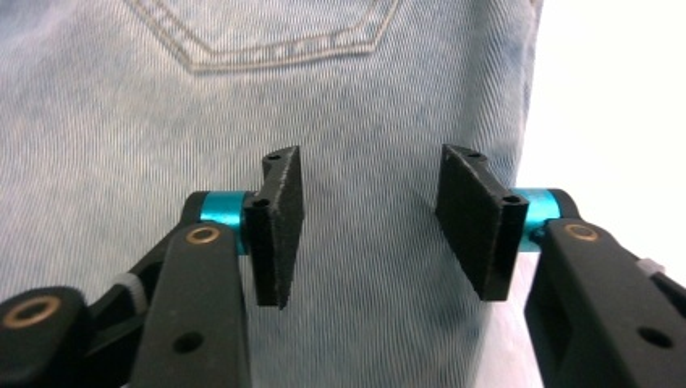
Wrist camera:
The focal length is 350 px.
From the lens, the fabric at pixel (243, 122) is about 12.4 cm away.
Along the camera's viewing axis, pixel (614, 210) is 11.3 cm out.
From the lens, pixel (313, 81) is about 12.8 cm away.
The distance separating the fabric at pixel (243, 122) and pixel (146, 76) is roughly 4.3 cm.
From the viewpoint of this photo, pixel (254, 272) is 7.6 cm away.
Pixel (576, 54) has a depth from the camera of 13.5 cm.
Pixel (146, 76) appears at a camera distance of 13.0 cm.
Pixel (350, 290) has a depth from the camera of 10.5 cm.
